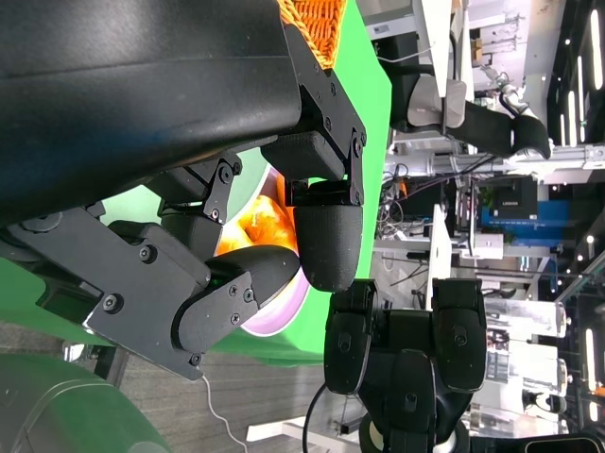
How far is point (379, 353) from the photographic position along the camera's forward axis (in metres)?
0.241

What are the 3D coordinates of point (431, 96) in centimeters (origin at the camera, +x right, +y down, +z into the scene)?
(59.4, -63.4, 178.2)

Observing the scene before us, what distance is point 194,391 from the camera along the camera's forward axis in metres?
1.222

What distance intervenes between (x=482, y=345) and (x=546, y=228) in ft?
19.242

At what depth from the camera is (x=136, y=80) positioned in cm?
5.9

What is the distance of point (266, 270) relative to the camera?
0.120 metres

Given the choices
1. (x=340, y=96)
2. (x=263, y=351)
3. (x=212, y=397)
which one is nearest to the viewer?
(x=340, y=96)

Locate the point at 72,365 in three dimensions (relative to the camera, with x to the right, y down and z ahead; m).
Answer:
(-0.284, 0.166, 0.438)

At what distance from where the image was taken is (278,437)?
1643 mm

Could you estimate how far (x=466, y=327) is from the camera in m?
0.193

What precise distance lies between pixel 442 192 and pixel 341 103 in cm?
326.7

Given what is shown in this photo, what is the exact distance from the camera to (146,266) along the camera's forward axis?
84mm

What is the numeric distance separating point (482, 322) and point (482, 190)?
363.9 centimetres

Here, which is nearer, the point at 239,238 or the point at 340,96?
the point at 340,96

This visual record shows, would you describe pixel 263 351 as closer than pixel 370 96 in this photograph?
Yes

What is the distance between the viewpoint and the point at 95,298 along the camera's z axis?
0.243 ft

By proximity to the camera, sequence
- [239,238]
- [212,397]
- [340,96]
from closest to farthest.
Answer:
[340,96] → [239,238] → [212,397]

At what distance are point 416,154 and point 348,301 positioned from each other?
271.1cm

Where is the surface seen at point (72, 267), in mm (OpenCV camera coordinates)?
(-45, 8, 69)

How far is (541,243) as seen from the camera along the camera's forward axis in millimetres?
5188

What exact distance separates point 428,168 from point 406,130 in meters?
0.827

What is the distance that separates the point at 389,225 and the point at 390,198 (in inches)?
12.36

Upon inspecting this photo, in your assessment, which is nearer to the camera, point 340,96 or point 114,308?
point 114,308
